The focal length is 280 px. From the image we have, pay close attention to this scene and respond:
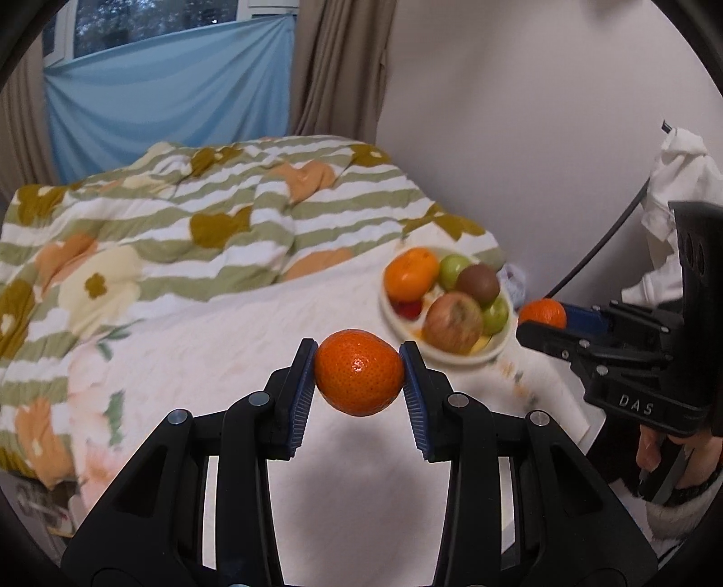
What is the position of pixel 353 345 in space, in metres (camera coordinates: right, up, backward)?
(-0.002, -0.026, -0.102)

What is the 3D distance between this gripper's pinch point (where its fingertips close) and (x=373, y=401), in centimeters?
3.9

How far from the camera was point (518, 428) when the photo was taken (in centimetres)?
6.4

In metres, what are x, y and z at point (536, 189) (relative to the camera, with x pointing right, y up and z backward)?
(0.550, 0.270, -0.712)

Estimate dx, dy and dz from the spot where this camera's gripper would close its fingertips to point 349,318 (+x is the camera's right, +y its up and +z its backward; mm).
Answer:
(-12, -18, -220)

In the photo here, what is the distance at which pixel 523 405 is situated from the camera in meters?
0.293

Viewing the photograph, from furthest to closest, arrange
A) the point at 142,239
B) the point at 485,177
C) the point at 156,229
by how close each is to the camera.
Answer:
the point at 485,177
the point at 156,229
the point at 142,239

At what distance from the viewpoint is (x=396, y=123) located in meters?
1.171

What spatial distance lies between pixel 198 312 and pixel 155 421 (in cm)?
15.5

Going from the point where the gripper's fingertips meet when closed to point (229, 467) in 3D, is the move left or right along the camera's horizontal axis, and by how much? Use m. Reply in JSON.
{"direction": "left", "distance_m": 0.029}

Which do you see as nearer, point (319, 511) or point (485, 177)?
point (319, 511)

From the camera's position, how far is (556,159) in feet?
2.013

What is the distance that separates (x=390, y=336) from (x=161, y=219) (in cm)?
69.1

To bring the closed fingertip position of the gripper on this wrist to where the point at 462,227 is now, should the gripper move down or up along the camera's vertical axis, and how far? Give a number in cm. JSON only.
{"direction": "up", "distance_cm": 16.0}

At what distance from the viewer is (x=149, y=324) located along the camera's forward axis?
11.32 inches

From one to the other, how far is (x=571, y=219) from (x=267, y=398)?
0.880 m

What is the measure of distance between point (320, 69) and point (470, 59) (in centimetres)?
68.0

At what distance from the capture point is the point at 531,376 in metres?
0.324

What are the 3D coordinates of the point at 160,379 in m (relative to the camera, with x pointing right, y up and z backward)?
(-0.229, -0.118, -0.243)

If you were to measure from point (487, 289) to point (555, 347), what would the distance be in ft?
0.635

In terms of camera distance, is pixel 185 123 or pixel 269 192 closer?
pixel 269 192

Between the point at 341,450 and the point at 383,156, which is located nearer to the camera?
the point at 341,450

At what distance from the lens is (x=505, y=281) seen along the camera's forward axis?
84.4cm

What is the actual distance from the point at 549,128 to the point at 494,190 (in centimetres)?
31.3

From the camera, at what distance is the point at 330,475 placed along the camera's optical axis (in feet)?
0.720

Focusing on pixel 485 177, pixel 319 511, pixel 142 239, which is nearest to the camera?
pixel 319 511

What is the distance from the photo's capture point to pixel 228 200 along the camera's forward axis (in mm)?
760
